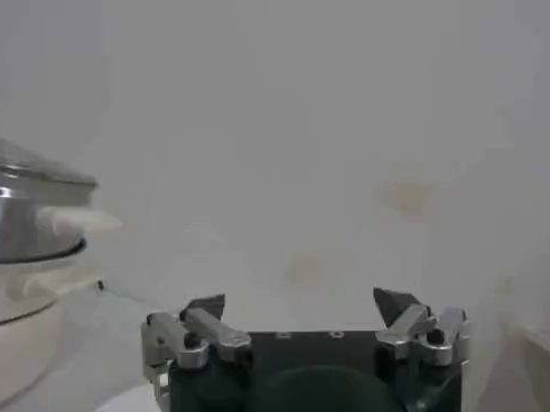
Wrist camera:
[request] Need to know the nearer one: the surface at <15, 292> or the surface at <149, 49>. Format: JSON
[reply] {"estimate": "surface at <15, 292>"}
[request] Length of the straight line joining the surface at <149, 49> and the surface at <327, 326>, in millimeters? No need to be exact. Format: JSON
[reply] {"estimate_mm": 621}
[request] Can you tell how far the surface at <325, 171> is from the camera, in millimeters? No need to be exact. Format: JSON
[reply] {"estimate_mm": 666}
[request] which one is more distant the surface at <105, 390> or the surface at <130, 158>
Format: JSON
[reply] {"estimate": "surface at <130, 158>"}
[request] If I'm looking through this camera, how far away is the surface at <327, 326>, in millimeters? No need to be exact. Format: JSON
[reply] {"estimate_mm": 663}
